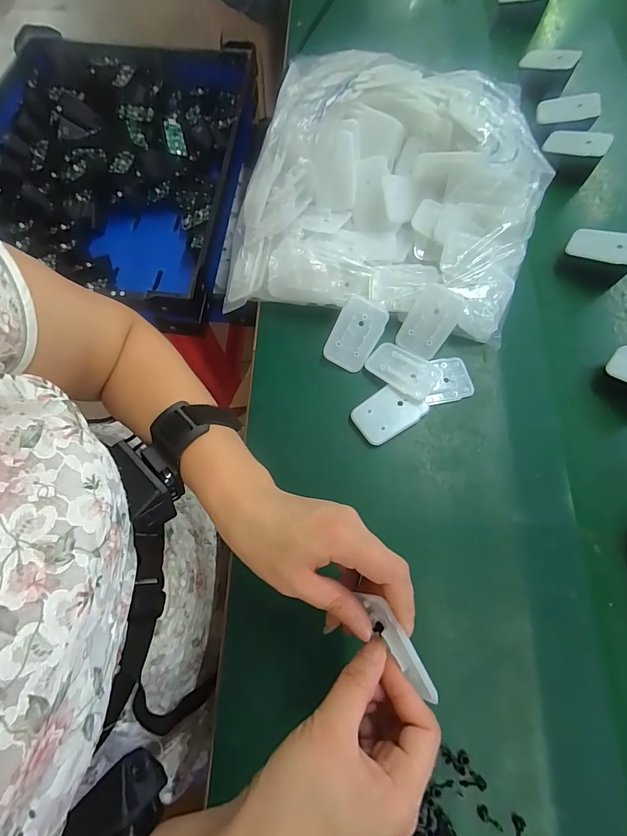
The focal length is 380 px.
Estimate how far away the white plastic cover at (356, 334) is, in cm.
37.7
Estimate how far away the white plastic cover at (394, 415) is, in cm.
35.9
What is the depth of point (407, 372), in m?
0.368
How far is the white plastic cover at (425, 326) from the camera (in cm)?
38.0
